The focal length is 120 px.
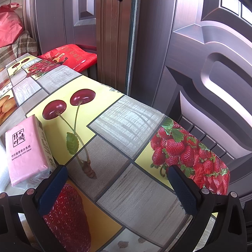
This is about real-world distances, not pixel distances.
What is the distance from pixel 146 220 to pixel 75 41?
78.2 cm

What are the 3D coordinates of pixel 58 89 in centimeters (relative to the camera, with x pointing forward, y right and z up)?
(17.9, -11.6, 6.6)

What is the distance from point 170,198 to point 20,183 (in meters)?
0.15

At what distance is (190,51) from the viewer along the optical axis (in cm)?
24.8

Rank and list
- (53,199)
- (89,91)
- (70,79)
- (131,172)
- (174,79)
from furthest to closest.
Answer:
(174,79) > (70,79) > (89,91) > (131,172) > (53,199)

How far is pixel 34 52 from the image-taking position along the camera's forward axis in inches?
17.42

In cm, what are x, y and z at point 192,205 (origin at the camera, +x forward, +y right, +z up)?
(5.7, 4.5, -5.1)

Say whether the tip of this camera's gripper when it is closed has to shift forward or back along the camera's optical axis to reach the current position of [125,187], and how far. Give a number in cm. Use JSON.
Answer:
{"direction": "back", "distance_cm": 2.8}

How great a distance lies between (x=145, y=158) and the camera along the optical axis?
4.65 inches

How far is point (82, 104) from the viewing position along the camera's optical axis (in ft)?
0.52

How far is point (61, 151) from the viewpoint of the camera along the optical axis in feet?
0.38

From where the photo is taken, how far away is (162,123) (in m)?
0.14

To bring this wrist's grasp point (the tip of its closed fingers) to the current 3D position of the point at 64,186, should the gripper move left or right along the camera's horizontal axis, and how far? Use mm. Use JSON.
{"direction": "left", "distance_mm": 50}

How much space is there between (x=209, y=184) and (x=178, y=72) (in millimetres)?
321

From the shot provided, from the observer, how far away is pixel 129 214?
8.5cm

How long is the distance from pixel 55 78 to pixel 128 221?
0.26m

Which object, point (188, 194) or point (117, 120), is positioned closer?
point (188, 194)

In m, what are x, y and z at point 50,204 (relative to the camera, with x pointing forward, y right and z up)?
(0.059, -0.053, -0.056)

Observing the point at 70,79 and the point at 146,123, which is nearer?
the point at 146,123

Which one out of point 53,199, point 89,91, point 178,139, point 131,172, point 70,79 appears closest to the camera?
point 53,199

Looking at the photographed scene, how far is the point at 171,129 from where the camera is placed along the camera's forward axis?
0.14 meters

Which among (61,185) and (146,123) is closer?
(61,185)

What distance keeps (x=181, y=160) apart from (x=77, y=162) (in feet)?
0.37

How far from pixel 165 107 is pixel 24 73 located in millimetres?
494

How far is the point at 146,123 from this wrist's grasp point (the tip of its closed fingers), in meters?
0.06

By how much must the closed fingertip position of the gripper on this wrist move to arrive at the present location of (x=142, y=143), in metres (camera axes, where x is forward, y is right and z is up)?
(0.000, 0.026, 0.024)

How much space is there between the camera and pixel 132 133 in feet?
0.44
